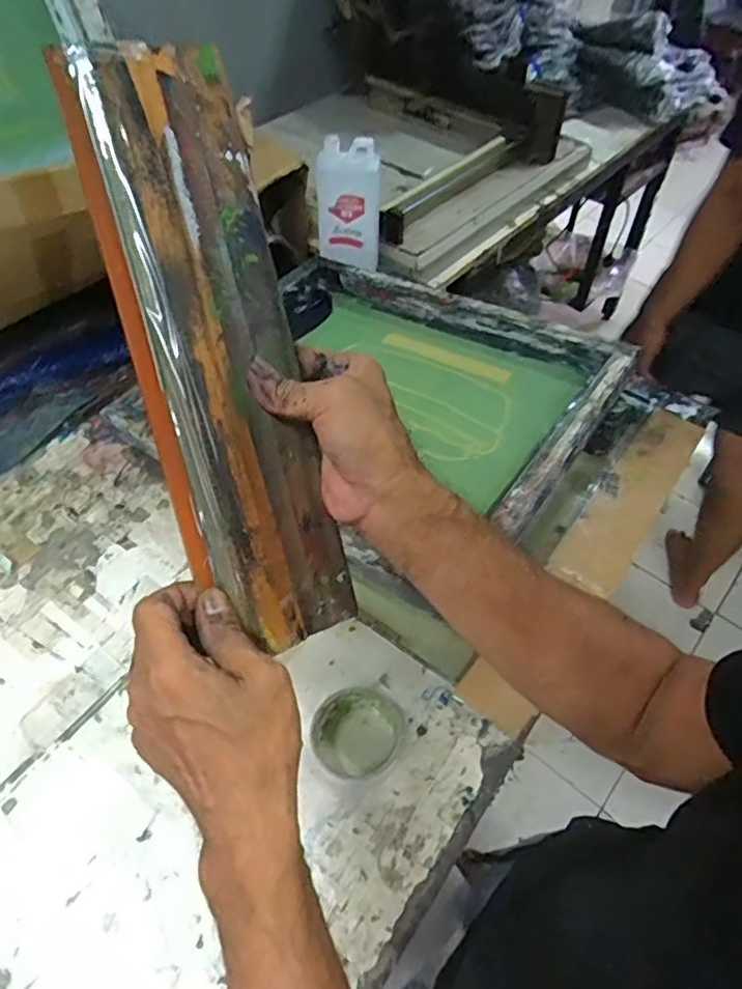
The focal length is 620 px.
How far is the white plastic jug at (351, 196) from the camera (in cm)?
99.2
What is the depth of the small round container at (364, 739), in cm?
61.3
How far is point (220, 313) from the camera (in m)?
0.336
